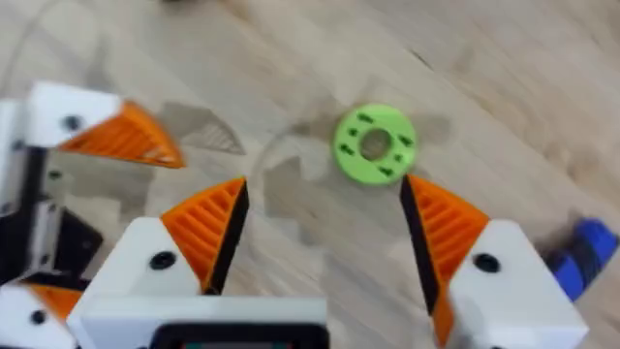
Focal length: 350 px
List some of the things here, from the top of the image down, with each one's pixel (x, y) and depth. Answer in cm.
green ring: [391, 167]; 38.7 cm
blue cylindrical object: [592, 244]; 38.1 cm

